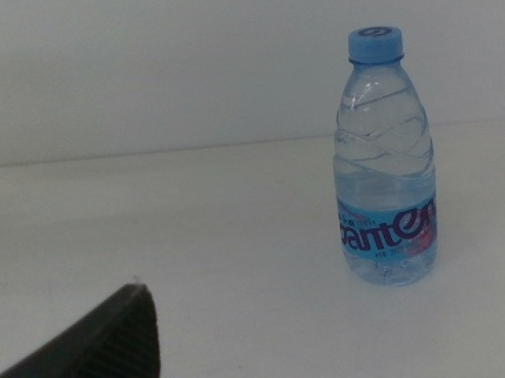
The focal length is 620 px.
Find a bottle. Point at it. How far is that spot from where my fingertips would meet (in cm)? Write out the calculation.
Where the fingertips would meet: at (348, 329), depth: about 11.9 cm
Bottle: at (383, 164), depth: about 37.0 cm
Ahead = object depth - fingertip depth = 37.0 - 11.9 = 25.1 cm
Right of the fingertips: about 3.5 cm
Down from the fingertips: about -3.1 cm
Straight-line distance = sqrt(ahead^2 + right^2 + down^2) = sqrt(25.1^2 + 3.5^2 + (-3.1)^2) = 25.5 cm
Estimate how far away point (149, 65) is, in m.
0.621
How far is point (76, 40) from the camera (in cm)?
61.0
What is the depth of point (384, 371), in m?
0.347
